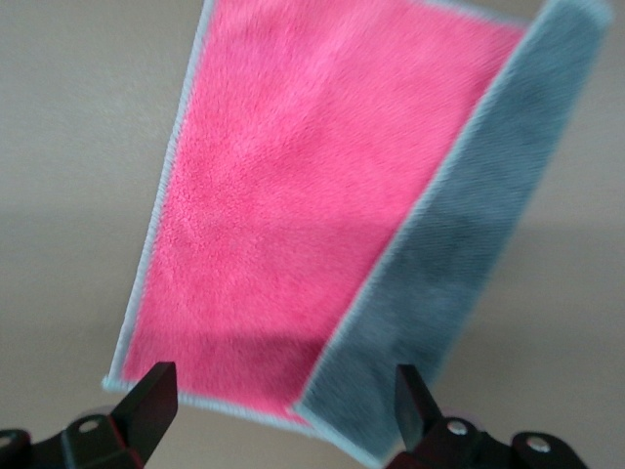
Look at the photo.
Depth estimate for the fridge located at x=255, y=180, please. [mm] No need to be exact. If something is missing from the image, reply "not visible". not visible
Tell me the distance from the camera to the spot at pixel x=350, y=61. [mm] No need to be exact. 188 mm
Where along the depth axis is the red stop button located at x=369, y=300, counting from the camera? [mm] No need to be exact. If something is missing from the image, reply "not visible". not visible
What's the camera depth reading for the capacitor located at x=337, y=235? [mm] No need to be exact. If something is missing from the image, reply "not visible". not visible
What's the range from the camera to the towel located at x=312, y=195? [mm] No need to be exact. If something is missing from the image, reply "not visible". 199 mm
